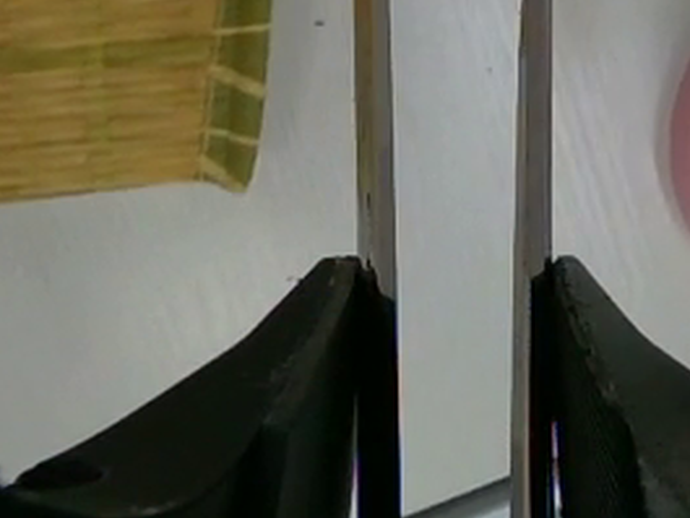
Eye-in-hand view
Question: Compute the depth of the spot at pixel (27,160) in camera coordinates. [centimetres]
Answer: The depth is 30.6 centimeters.

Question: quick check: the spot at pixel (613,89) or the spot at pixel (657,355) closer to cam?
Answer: I'd say the spot at pixel (657,355).

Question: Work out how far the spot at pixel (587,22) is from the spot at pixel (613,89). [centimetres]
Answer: About 2.6 centimeters, straight-line.

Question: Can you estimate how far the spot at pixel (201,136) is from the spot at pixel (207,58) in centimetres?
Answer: Somewhere around 2.3 centimeters.

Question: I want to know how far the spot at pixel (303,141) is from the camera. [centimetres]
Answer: 34.0 centimeters from the camera.

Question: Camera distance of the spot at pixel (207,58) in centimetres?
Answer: Maybe 30.1 centimeters.

